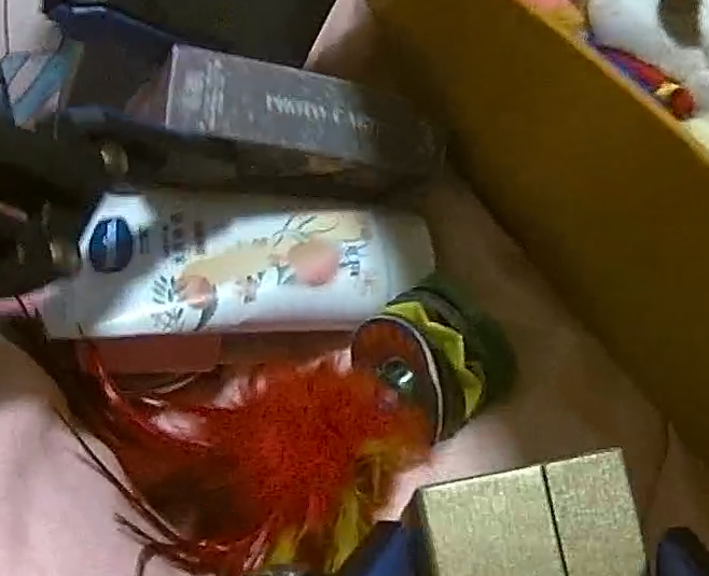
1. What's the camera depth reading for the lotion tube at column 239, row 271? Use inches. Tell me briefly.
The lotion tube at column 239, row 271 lies at roughly 9.0 in from the camera.
2. Given 11 in, is the red feather toy at column 293, row 449 nearer the camera than that? Yes or no?
Yes.
3. Give me the range from the camera to the card box at column 293, row 121. Use inches. Tell me briefly.
Measured from the camera, the card box at column 293, row 121 is 8.7 in away.
4. At what distance from the camera does pixel column 567, row 272 appear? Use inches. Tell me briefly.
The camera is separated from pixel column 567, row 272 by 8.7 in.
5. Let me know the depth of pixel column 122, row 275. Use inches. Tell me briefly.
The camera is separated from pixel column 122, row 275 by 8.5 in.
